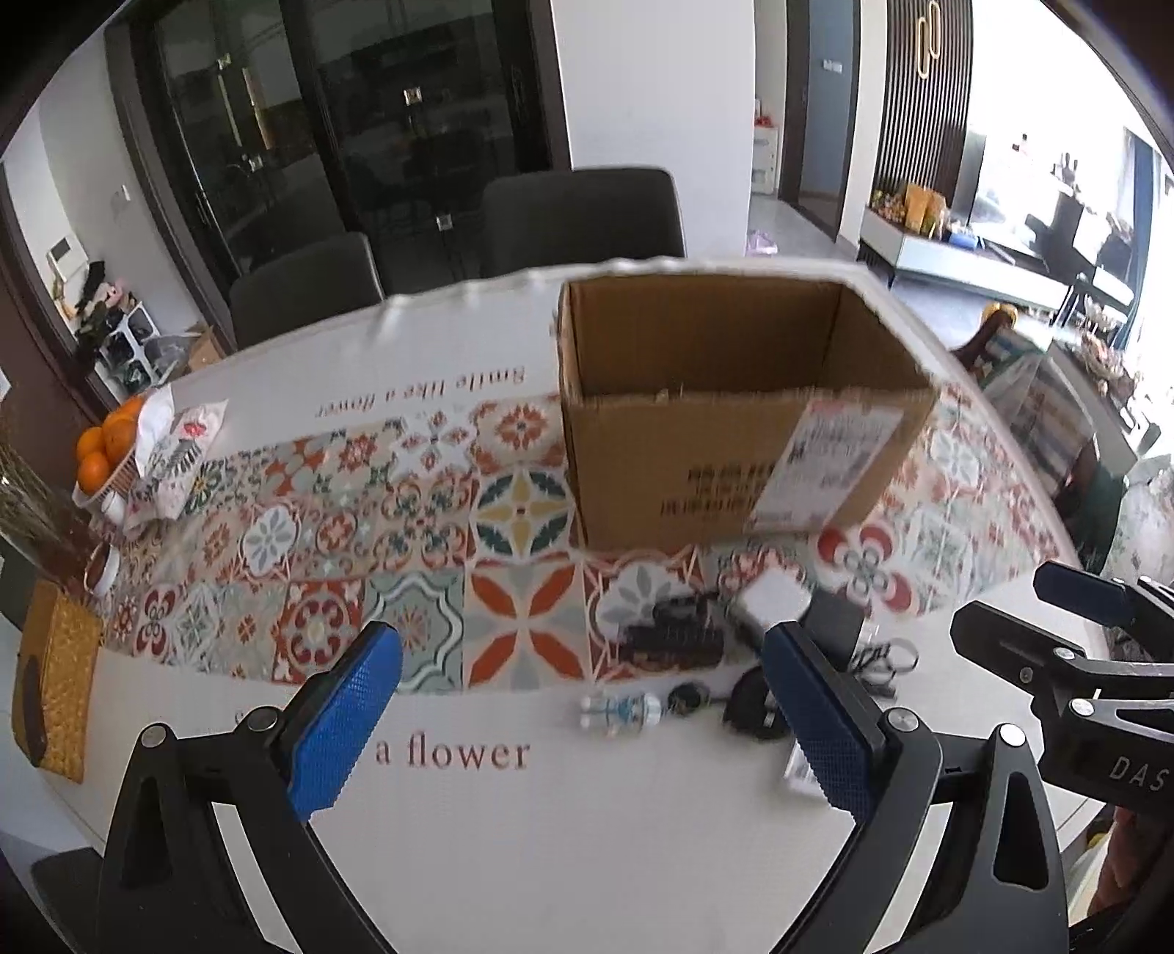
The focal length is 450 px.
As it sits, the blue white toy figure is 3 cm tall.
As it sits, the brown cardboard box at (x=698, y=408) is 16 cm tall.
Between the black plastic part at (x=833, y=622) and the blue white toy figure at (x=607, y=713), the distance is 16 cm.
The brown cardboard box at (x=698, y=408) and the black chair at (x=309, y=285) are 78 cm apart.
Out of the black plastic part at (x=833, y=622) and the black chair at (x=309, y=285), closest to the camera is the black plastic part.
